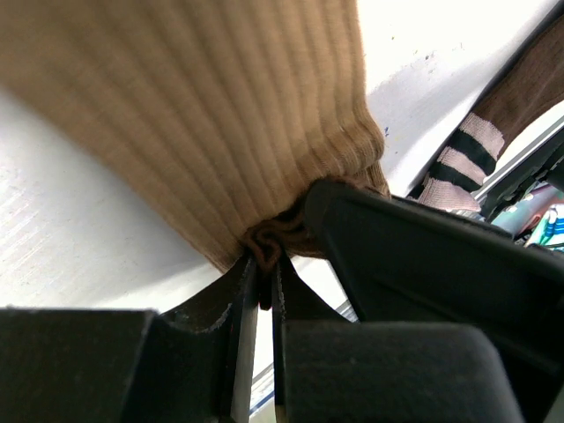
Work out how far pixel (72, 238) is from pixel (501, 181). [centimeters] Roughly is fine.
They're about 37 centimeters apart.
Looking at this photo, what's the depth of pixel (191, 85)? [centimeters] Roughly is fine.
I'd estimate 8 centimeters.
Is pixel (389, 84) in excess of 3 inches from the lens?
Yes.
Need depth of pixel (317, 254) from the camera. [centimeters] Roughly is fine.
I'd say 14 centimeters.
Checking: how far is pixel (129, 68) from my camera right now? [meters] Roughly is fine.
0.07 meters.
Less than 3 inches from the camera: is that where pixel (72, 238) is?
No.
